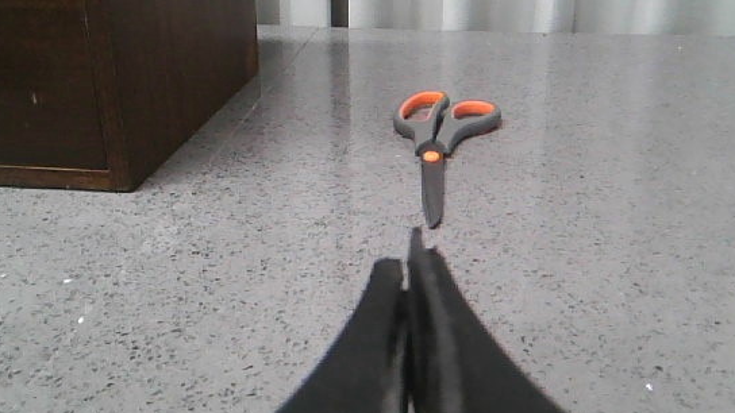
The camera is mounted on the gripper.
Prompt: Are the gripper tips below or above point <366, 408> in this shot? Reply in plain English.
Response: The gripper tips appear above point <366, 408> in the shot.

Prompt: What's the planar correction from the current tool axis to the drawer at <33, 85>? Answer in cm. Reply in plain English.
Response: Aligning the claw with the drawer at <33, 85> in the gripper's own frame takes 20.2 cm to the left and 3.6 cm down.

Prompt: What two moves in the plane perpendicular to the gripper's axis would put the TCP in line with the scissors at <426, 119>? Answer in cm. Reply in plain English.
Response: You'd move 1.3 cm to the right and 9.3 cm down.

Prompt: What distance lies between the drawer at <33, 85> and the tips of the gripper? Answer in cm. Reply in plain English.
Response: 32.0 cm in a straight line.

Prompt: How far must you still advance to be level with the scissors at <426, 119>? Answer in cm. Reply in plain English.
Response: Roughly 34.9 cm.

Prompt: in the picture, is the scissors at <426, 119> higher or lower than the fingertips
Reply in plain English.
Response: In the picture, the scissors at <426, 119> appears higher than the fingertips.

